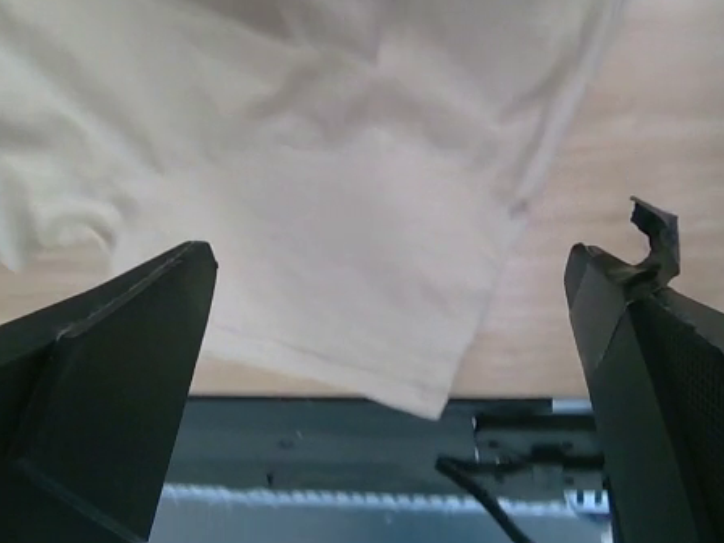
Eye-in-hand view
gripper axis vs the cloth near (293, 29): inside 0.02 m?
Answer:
no
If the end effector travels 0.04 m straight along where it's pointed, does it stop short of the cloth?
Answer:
yes
